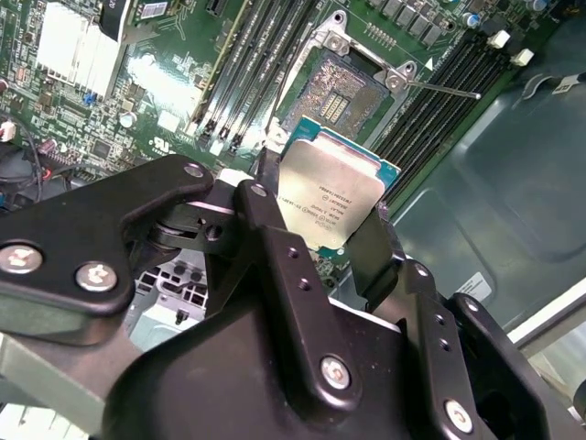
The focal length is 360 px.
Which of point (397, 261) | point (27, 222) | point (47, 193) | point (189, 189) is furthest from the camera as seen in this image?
point (47, 193)

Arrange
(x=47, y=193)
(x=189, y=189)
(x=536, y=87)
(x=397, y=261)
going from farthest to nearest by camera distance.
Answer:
(x=47, y=193) > (x=536, y=87) > (x=397, y=261) > (x=189, y=189)

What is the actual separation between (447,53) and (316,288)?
0.704 feet

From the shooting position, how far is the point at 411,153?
264 mm

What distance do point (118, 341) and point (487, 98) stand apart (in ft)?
0.87

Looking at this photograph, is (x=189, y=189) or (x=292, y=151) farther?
(x=292, y=151)

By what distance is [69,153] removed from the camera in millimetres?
269

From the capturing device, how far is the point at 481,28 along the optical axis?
0.690ft

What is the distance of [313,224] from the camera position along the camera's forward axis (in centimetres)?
15.4

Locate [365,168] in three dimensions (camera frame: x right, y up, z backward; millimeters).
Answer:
(29, 20, -144)

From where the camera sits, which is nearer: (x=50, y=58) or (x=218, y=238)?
(x=218, y=238)

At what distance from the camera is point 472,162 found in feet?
0.80

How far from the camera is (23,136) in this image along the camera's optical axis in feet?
0.86

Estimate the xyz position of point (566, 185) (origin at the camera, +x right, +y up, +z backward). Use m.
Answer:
(0.131, 0.016, -0.172)

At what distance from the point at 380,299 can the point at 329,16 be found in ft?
0.58

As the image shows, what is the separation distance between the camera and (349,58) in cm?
23.0

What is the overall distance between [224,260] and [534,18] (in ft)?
0.79

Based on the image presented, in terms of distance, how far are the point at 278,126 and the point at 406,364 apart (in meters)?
0.20

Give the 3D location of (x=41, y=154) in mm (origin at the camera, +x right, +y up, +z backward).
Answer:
(-185, 47, -265)

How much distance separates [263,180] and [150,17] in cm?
12.1

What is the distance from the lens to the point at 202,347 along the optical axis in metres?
0.06

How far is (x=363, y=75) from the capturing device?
0.24 meters

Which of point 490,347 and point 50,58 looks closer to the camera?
point 490,347
